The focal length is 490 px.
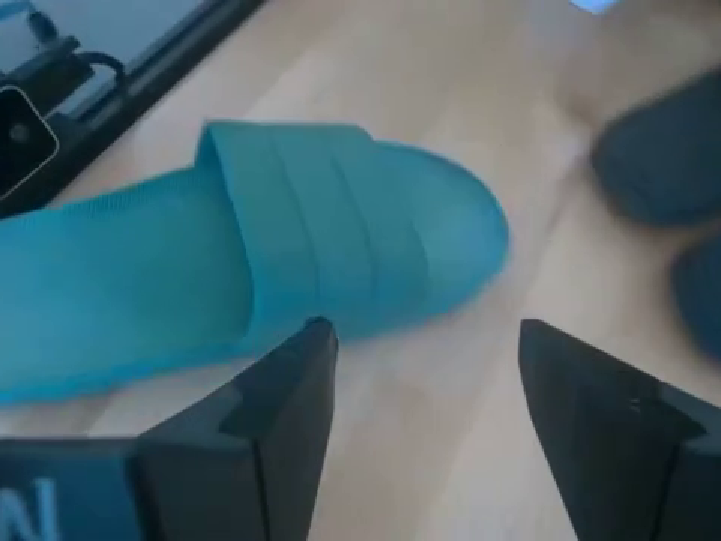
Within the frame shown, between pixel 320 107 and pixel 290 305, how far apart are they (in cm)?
15.2

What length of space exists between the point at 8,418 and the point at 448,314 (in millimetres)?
192

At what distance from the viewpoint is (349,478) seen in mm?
201

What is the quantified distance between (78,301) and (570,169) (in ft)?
0.855

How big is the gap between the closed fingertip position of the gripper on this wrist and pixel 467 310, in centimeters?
13.6

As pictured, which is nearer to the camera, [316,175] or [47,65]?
[316,175]

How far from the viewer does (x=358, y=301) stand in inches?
7.43

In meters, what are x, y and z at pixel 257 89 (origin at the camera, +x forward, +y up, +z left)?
(0.285, 0.105, 0.060)

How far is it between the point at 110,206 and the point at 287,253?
0.087m

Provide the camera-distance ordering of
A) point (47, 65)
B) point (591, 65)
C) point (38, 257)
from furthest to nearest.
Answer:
point (591, 65) → point (47, 65) → point (38, 257)

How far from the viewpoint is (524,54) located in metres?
0.321

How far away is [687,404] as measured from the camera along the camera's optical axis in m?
0.064

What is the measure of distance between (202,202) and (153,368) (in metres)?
0.072

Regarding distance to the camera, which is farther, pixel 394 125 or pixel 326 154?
pixel 394 125

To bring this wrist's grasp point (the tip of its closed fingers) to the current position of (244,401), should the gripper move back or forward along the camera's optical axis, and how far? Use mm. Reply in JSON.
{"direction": "back", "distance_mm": 39}

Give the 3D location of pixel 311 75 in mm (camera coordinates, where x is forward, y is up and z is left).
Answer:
(293, 117, 29)

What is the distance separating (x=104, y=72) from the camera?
27.1 centimetres

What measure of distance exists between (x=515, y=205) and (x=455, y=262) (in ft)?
0.258

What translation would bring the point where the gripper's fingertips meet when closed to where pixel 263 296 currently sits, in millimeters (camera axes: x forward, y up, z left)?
(64, 10, 48)

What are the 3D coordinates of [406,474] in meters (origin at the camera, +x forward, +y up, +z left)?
(0.204, -0.086, -0.020)

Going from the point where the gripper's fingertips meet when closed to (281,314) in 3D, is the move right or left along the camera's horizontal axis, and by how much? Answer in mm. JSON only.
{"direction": "left", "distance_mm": 42}

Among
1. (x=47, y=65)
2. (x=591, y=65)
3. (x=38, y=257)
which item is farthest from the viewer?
(x=591, y=65)

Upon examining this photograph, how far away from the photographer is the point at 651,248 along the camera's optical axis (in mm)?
265

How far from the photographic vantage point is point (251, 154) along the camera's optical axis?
19.1 cm

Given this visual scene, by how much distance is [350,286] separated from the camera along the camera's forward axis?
0.609 ft

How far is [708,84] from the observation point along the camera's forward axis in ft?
0.931
